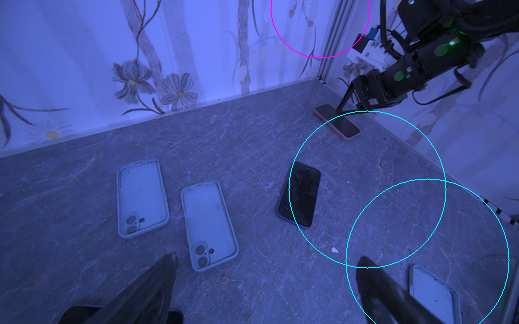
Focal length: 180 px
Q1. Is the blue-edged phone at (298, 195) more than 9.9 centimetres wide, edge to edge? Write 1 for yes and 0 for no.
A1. 0

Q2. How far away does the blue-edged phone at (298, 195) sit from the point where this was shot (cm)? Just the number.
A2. 38.4

